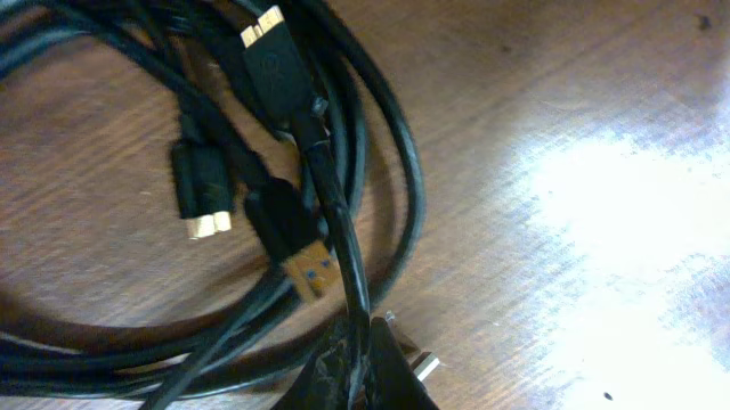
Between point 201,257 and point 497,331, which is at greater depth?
Point 497,331.
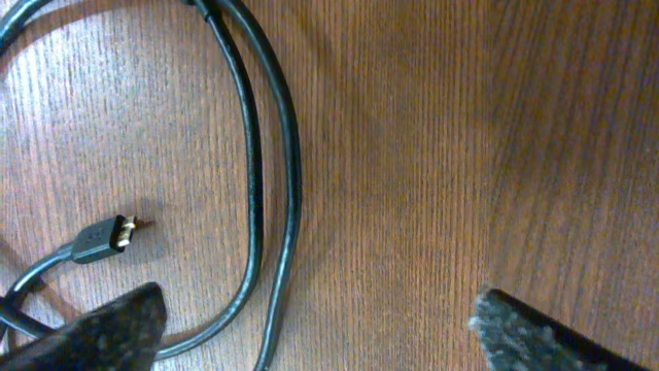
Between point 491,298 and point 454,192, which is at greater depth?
Point 454,192.
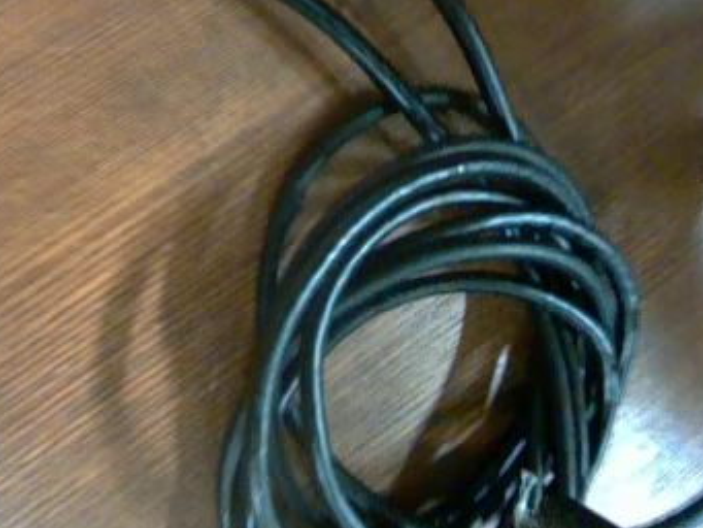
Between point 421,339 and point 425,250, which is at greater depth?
Point 421,339.
